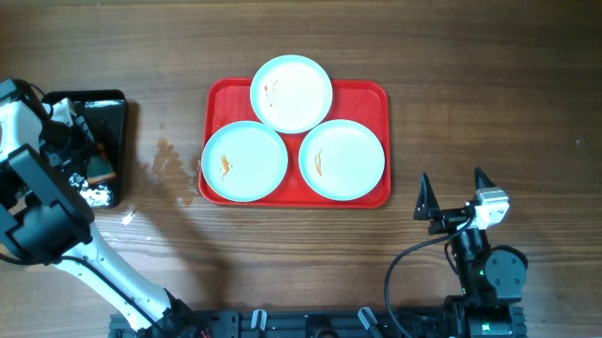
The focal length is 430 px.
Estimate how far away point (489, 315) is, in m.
0.636
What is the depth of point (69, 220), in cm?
53.1
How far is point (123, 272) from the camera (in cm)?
61.5
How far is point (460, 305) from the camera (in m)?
0.649
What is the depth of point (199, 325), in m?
0.732
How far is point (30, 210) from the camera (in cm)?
52.7
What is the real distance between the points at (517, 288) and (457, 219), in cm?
13.6
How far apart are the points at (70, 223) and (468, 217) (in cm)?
57.1
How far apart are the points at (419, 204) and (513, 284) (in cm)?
20.0
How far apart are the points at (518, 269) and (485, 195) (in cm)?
18.7
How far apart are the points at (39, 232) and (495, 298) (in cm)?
59.3
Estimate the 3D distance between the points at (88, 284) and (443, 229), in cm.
54.1
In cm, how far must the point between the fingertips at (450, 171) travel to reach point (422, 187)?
5.7
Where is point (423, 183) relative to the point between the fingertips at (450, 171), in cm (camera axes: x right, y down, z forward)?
-5.1, 2.1, -1.8
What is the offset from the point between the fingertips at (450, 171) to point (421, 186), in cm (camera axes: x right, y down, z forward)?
-5.1, 2.6, -0.9
